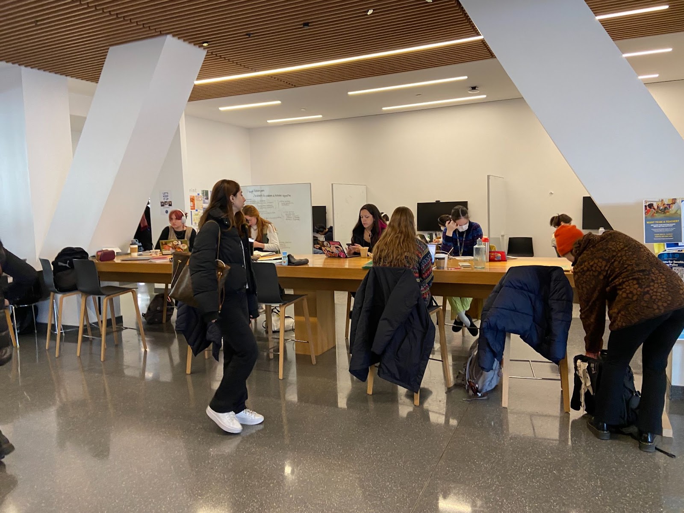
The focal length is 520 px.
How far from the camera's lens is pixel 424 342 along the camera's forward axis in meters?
3.44

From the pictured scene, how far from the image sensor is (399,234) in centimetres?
361

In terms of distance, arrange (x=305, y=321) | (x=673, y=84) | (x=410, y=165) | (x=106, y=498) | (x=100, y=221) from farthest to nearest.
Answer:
(x=410, y=165) → (x=673, y=84) → (x=100, y=221) → (x=305, y=321) → (x=106, y=498)

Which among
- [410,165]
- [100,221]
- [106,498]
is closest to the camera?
[106,498]

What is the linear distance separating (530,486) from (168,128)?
15.9 feet

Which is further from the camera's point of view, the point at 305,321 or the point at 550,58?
the point at 305,321

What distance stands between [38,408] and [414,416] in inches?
102

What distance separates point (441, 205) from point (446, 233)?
442cm

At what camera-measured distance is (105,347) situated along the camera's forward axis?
5.06 metres

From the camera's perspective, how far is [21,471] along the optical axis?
9.10 feet

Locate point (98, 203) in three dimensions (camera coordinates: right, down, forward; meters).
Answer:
(-2.55, -0.56, 5.46)

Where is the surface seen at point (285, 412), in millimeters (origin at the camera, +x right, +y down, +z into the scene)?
(-369, 1023, 3422)

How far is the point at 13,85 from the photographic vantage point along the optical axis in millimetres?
5754

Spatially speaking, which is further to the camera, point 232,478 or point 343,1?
point 343,1

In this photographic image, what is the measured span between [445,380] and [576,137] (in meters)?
1.99

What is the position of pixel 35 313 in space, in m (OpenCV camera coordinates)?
(-3.54, 0.66, 6.02)

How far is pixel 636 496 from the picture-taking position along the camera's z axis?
236 cm

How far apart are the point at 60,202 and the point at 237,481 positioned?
433cm

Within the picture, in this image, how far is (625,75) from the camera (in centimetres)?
359

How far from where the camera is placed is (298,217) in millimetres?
7426

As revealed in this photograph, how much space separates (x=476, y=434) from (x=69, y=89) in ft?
24.1

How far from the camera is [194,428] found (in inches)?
126
